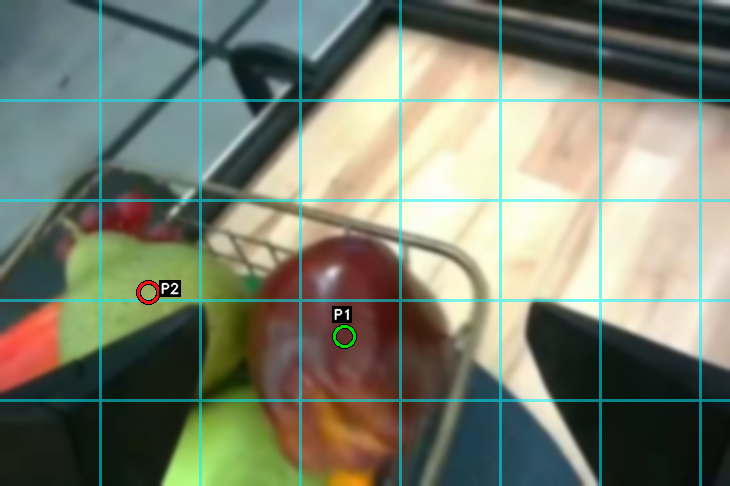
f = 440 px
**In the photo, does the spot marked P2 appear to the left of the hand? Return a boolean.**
True

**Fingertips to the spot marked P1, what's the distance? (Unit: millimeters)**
Around 28 mm

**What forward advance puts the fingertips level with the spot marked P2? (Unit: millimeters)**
Around 50 mm

